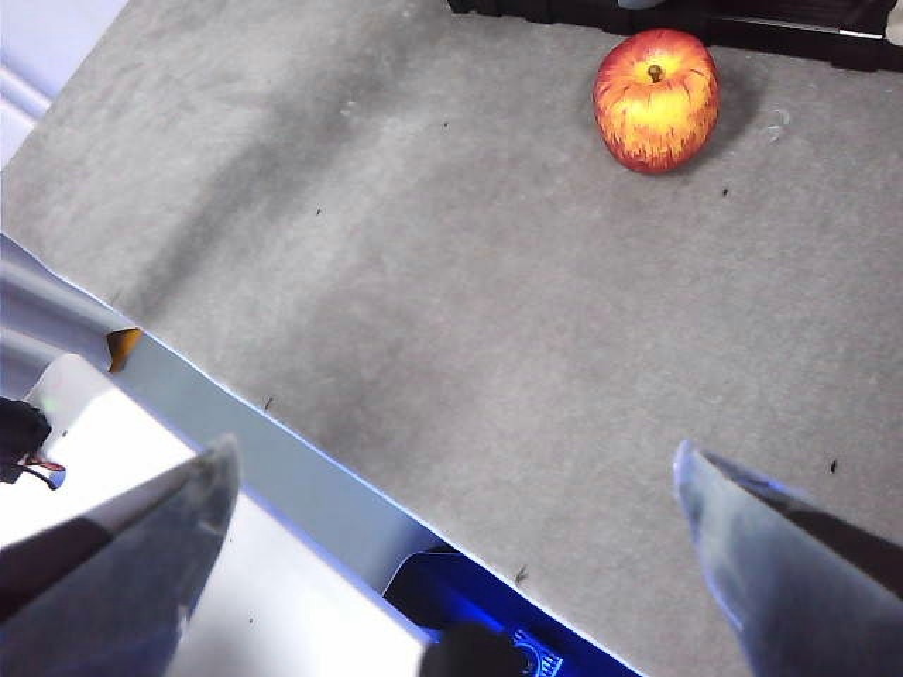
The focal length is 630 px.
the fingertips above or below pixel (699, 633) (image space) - above
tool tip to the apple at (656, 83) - 285 mm
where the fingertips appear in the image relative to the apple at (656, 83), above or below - below
